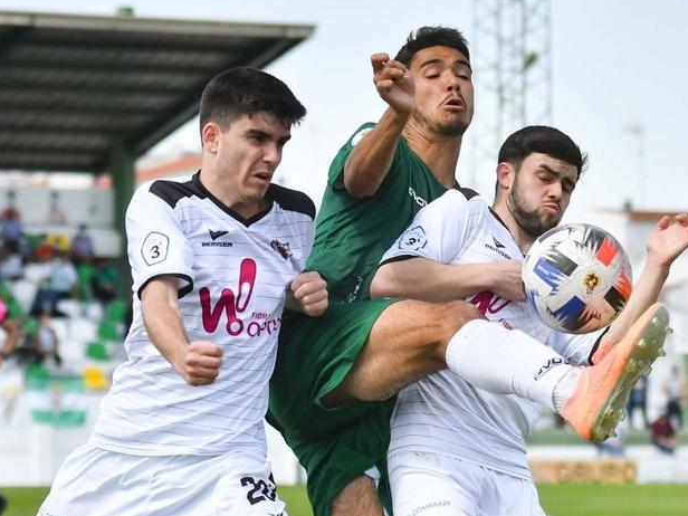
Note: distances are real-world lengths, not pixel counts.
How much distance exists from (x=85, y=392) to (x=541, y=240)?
62.5 feet

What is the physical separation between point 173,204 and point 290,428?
1337 millimetres

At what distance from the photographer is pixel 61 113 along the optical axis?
34.5 metres

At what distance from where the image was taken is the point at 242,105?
5639 mm

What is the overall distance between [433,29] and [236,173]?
1.63m

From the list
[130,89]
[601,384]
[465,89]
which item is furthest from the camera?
[130,89]

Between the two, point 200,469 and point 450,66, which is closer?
point 200,469

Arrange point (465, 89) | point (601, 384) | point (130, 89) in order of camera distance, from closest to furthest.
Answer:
1. point (601, 384)
2. point (465, 89)
3. point (130, 89)

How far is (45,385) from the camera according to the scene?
78.8 ft

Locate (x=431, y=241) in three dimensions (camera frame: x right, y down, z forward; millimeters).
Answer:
(346, -64, 6238)

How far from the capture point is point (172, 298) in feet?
17.8

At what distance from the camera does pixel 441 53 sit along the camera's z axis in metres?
6.82

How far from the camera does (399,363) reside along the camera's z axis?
581cm

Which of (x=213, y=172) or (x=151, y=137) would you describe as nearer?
(x=213, y=172)

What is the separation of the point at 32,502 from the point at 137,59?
13785 millimetres

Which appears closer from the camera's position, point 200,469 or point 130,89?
point 200,469

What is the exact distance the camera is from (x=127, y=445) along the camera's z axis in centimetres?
566

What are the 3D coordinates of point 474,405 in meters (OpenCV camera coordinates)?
(0.52, 0.60, 6.34)

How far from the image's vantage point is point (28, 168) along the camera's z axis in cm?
3955

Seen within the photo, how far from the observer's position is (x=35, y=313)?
3099 centimetres

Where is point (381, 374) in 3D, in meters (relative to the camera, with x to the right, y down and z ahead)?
(0.14, 0.44, 5.91)

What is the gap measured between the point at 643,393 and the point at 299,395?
3050 cm

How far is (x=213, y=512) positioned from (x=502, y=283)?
1440mm
